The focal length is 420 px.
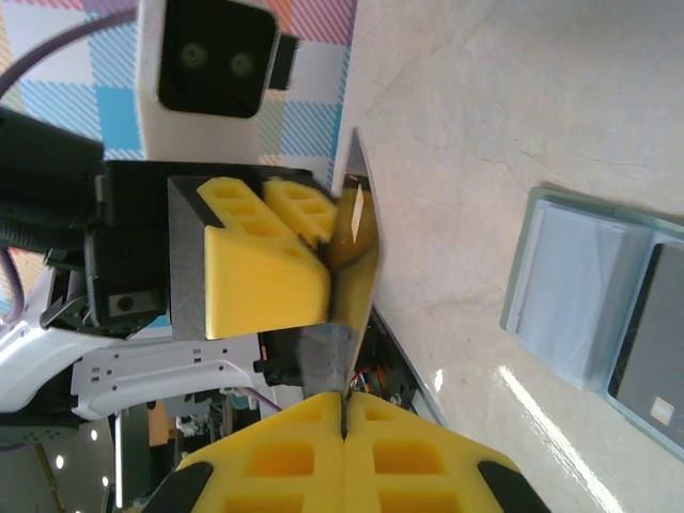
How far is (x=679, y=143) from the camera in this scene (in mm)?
194

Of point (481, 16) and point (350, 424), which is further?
point (481, 16)

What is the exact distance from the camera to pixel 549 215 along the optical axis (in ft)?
0.832

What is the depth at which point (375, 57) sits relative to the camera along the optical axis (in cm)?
50.3

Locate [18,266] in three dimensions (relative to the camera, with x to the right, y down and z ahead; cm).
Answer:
(-41.1, 1.1, 53.7)

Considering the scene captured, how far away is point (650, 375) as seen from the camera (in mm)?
201

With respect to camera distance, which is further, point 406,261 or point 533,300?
point 406,261

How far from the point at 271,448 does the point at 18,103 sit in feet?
2.147

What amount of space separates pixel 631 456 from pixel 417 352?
0.748 ft

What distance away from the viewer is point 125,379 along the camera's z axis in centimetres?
42.1

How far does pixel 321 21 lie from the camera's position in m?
0.603

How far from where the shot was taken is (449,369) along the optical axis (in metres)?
0.383

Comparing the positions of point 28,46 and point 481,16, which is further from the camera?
point 28,46

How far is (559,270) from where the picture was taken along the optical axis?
0.809 ft

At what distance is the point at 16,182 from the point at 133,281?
0.256ft

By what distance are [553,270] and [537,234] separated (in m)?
0.026

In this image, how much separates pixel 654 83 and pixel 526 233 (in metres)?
0.111

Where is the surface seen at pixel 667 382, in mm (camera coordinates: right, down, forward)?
(154, 58, 193)

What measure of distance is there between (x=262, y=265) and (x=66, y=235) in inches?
6.26

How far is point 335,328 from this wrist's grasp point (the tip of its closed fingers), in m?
0.025

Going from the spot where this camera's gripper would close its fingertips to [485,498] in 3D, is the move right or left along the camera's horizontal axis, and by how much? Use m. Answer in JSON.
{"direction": "right", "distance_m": 0.018}

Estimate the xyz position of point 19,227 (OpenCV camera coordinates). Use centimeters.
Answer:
(-15.6, -1.5, 20.5)

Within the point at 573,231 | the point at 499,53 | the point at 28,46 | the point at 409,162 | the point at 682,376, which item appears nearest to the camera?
the point at 682,376

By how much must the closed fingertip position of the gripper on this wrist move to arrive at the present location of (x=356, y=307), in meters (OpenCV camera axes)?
(0.003, -0.024, 0.002)

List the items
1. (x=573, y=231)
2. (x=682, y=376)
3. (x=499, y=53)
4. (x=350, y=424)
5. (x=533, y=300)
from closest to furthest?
(x=350, y=424) < (x=682, y=376) < (x=573, y=231) < (x=533, y=300) < (x=499, y=53)

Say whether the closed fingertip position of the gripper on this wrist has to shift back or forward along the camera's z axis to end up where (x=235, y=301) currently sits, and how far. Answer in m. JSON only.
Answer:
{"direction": "forward", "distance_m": 0.026}

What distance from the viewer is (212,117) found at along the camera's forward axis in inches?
6.42
